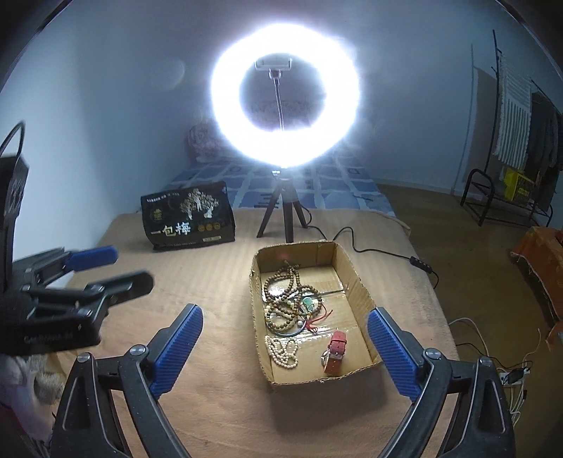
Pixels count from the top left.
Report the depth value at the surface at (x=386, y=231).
It's roughly 22.2 inches from the lens.
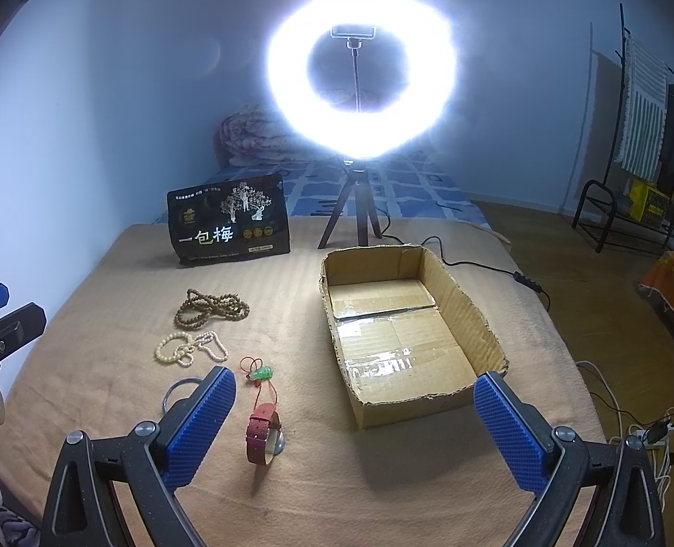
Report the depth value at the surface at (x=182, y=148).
It's roughly 35.4 inches from the lens.
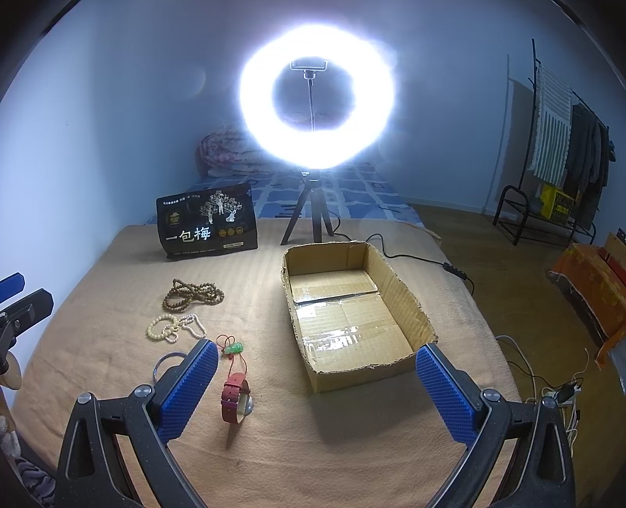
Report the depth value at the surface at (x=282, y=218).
It's roughly 26.6 inches from the lens.
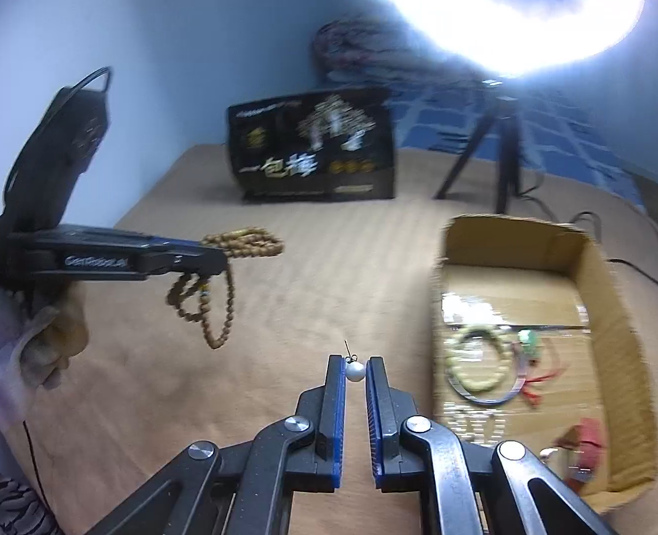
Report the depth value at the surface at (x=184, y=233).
It's roughly 17.3 inches from the lens.
